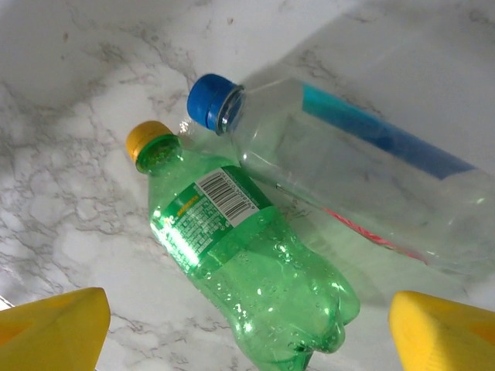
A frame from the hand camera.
To set a block down between the green bottle at x=286, y=303 and the blue cap at x=209, y=94 in the image, which side of the green bottle at x=286, y=303 should it go on, left or right?
left

If the blue cap at x=209, y=94 is tapped gently on its left side as the camera sees it, so it shifts a bit, are the green bottle at x=286, y=303 and the blue cap at x=209, y=94 closer together or further apart afterwards?
closer together

Suppose a detector swapped the horizontal pixel positions of the yellow cap at x=148, y=131 and the blue-capped bottle at x=305, y=142, with x growing rightward. Would the x-value it gives the blue-capped bottle at x=305, y=142 be too large or too small?
too small

To drag the blue-capped bottle at x=305, y=142 away from the yellow cap at x=148, y=131, should I pull it rightward in the picture?
yes

